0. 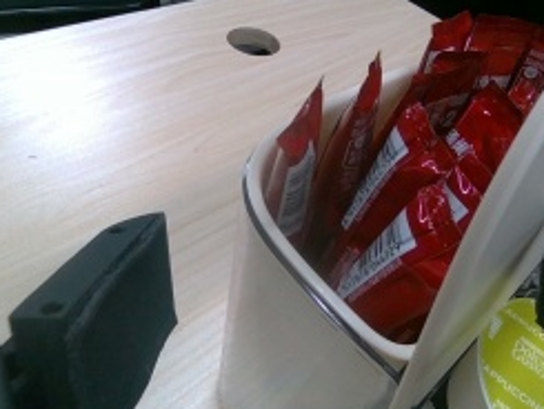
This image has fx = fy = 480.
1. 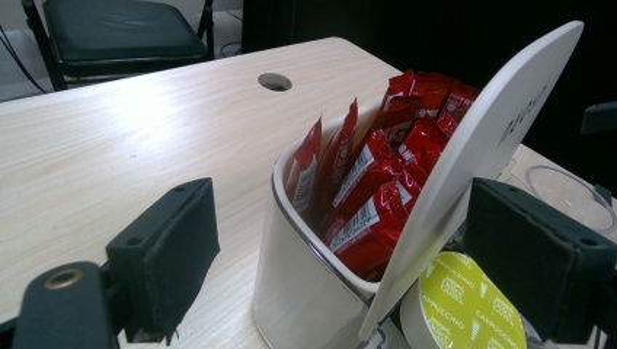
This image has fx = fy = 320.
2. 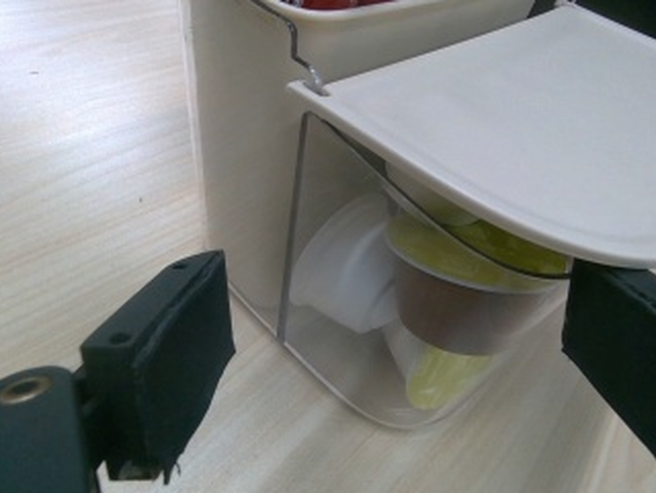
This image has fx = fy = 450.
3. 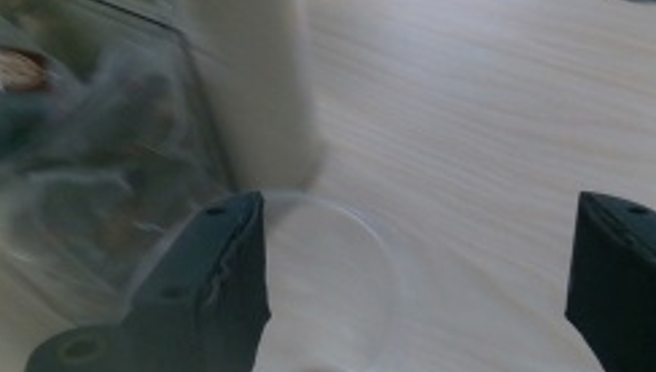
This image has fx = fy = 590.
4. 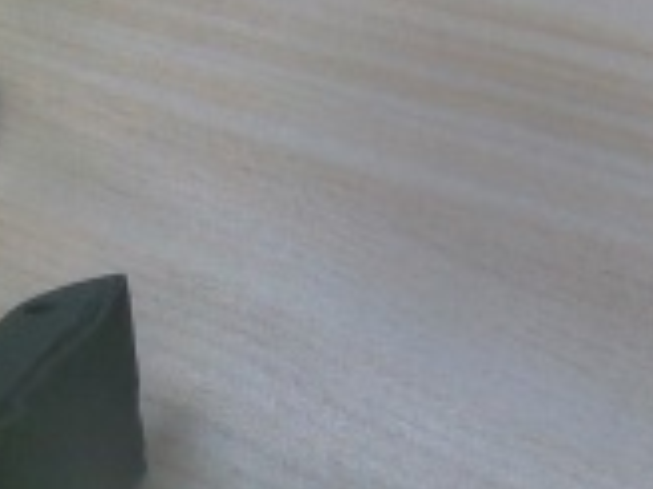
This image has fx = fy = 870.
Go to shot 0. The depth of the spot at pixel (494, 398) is 0.12 m.
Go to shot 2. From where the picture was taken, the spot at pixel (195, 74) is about 0.14 m away.
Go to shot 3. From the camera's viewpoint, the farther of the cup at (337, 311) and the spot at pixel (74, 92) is the cup at (337, 311).
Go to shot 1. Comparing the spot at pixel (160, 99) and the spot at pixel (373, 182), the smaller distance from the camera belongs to the spot at pixel (373, 182).
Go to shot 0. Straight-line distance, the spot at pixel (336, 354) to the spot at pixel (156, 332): 0.04 m.
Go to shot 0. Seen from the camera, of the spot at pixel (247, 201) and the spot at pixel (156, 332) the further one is the spot at pixel (247, 201).
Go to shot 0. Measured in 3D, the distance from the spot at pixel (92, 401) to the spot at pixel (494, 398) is 0.10 m.
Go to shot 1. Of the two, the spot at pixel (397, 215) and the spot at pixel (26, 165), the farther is the spot at pixel (26, 165).
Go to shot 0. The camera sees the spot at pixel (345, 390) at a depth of 0.12 m.
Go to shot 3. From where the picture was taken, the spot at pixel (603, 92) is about 0.31 m away.
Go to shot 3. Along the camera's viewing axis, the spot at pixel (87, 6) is 0.21 m out.
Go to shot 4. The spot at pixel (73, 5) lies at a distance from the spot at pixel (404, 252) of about 0.08 m.
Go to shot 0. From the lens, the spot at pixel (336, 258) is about 0.15 m away.
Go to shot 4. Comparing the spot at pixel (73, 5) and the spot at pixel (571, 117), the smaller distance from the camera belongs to the spot at pixel (571, 117).
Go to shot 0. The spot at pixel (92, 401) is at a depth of 0.07 m.
